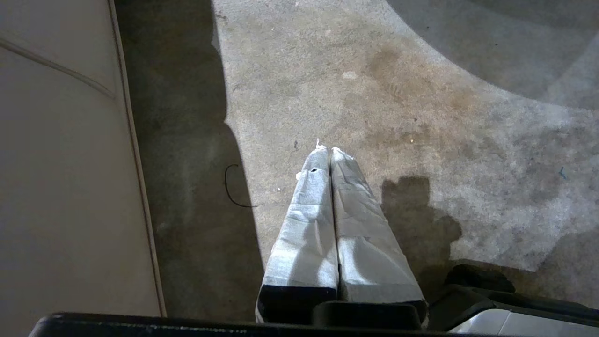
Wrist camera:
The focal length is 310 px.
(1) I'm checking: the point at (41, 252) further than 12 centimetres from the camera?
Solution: yep
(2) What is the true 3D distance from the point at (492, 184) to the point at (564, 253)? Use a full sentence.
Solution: The segment joining the point at (492, 184) and the point at (564, 253) has a length of 20.0 centimetres.
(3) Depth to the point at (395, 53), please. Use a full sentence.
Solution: The distance between the lens and the point at (395, 53) is 59.6 centimetres.
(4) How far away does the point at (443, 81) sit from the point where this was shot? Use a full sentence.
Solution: The depth at the point at (443, 81) is 59.7 centimetres.
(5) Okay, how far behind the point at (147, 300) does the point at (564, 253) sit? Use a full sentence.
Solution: The range offset of the point at (564, 253) beyond the point at (147, 300) is 20.9 centimetres.
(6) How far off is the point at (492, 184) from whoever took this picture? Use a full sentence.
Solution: From where the picture was taken, the point at (492, 184) is about 59.6 centimetres away.
